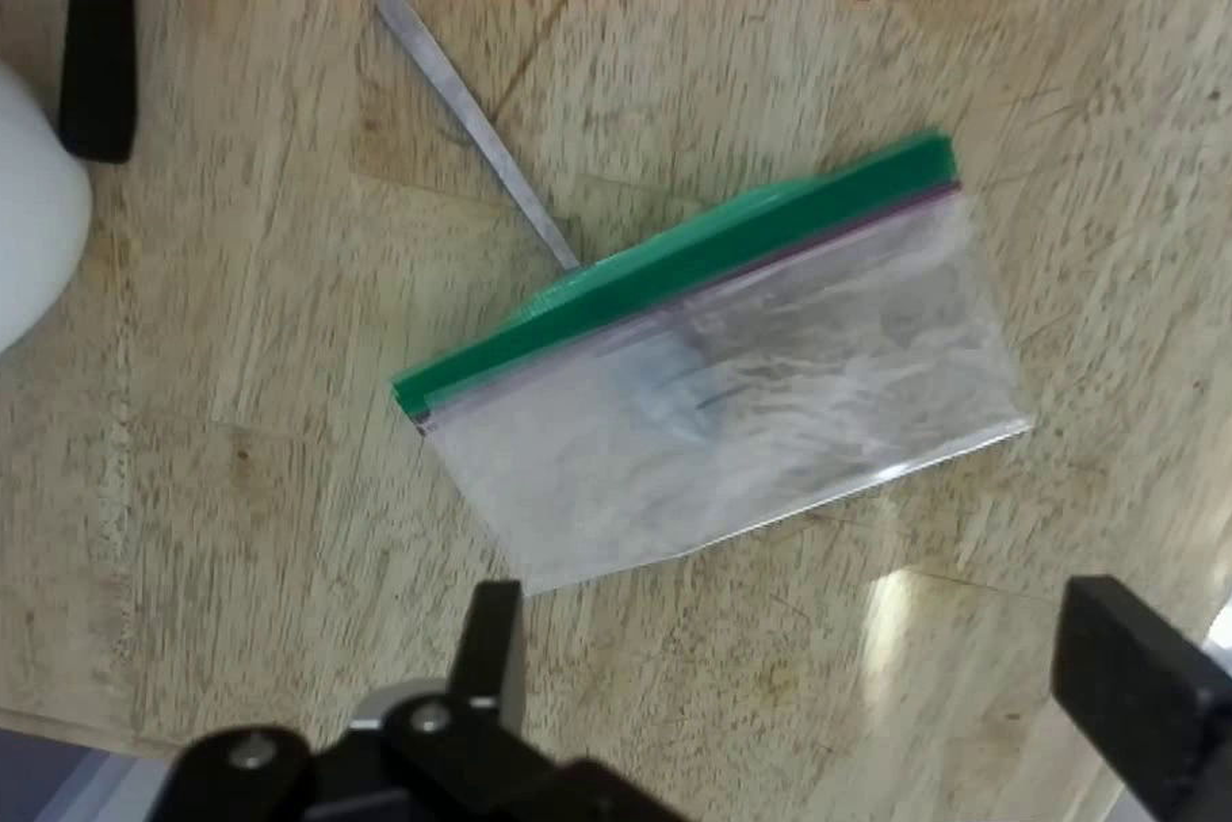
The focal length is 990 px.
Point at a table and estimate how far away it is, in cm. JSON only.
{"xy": [259, 543], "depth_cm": 33.9}
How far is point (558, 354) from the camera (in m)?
0.290
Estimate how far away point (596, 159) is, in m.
0.275
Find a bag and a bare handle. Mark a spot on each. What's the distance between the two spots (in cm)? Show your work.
Bag: pixel (761, 419), depth ≈ 29.8 cm
Bare handle: pixel (482, 137), depth ≈ 27.2 cm
Offset in the image plane ≈ 11.0 cm
Depth offset = 29.8 − 27.2 = 2.6 cm
Total distance = √(offset in the image plane² + depth offset²) = √(11.0² + 2.6²) = 11.3 cm
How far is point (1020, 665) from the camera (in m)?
0.334
